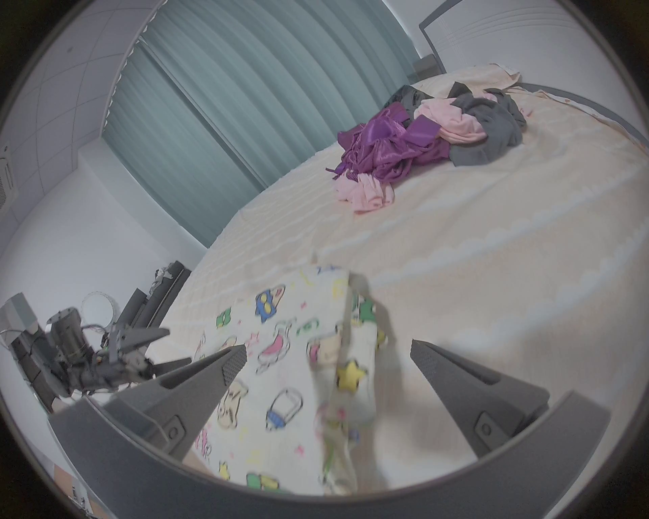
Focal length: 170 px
1. In this picture, how far from the camera is pixel column 255, row 130?
1.241m
2. How far away from the viewer does pixel column 201, row 247 sit?
2.363m
3. Nearer to camera: pixel column 397, row 406, or pixel column 199, row 236?
pixel column 397, row 406
4. How far away from the viewer does pixel column 315, row 399 sit?
0.100m
5. Does pixel column 417, row 237 lie beyond 0.3m of the camera? Return a boolean.
false
6. How far is pixel column 426, row 325 from me, looking through this camera?
0.118m
7. Measure how far pixel column 255, row 130 and pixel column 426, row 325 are from each other.
1.758m
